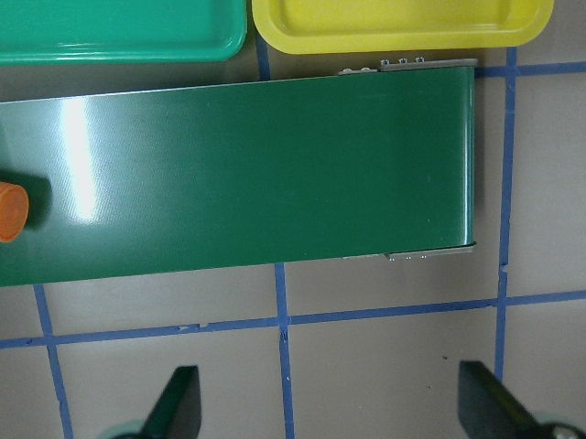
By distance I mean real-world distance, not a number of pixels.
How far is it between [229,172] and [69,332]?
258 millimetres

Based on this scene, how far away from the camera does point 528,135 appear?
0.42 m

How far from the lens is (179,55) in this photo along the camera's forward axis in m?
0.37

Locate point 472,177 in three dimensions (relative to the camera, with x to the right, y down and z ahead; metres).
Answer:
(0.152, -0.036, 0.363)

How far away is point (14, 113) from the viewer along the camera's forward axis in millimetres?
334

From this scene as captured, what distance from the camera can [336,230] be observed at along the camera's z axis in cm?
36.4

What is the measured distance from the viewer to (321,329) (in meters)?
0.46

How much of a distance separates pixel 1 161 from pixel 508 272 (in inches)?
19.27

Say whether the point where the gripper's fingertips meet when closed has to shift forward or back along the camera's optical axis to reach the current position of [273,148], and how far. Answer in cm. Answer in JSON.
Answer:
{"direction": "forward", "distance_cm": 18.9}

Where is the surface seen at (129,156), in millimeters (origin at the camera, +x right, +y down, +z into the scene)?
(-134, -51, 345)

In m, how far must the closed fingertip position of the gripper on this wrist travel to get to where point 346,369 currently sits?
0.33

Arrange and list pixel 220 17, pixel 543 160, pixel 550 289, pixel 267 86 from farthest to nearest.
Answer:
pixel 550 289
pixel 543 160
pixel 220 17
pixel 267 86

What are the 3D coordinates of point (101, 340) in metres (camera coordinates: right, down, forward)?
(-0.204, 0.128, 0.448)

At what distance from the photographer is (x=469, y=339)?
1.541 ft

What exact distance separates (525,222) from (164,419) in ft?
1.42

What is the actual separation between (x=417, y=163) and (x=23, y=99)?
36.3 centimetres

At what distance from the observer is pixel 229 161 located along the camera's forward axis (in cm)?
34.9

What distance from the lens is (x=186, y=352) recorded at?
456 mm

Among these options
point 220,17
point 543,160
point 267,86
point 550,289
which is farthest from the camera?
point 550,289

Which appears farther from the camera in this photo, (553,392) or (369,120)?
(553,392)

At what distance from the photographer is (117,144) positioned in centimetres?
34.3

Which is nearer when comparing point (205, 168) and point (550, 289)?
point (205, 168)

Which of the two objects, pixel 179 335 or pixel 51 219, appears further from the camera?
pixel 179 335

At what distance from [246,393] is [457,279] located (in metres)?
0.26

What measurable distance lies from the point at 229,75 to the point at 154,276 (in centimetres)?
21.4

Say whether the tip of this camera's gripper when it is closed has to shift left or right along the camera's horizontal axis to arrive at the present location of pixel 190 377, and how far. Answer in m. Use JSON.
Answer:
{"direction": "left", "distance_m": 0.045}

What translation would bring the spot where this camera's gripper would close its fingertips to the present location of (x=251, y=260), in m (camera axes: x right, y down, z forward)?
(-0.049, -0.023, 0.205)
